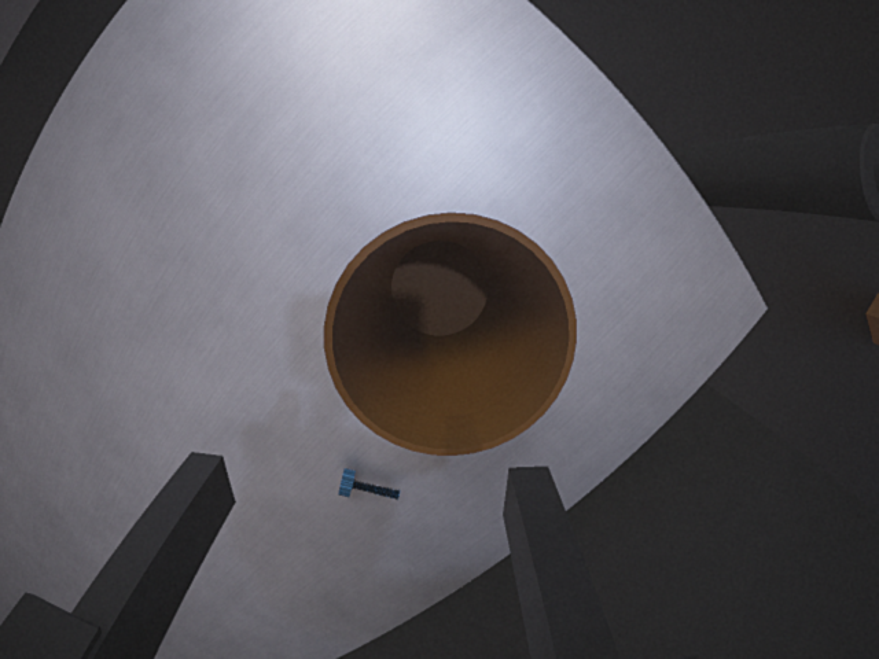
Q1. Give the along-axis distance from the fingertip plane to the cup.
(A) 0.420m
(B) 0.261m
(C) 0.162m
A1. (C)

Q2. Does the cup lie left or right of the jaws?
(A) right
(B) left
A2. (A)

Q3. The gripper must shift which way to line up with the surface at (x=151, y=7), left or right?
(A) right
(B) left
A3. (B)

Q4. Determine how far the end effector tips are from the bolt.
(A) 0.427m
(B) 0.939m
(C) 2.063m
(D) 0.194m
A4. (D)

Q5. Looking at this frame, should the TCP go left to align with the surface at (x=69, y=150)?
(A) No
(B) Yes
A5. (B)

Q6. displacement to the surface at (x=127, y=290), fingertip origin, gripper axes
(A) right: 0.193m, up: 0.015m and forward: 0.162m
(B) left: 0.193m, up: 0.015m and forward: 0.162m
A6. (B)

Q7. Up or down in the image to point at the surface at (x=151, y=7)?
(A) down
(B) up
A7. (B)

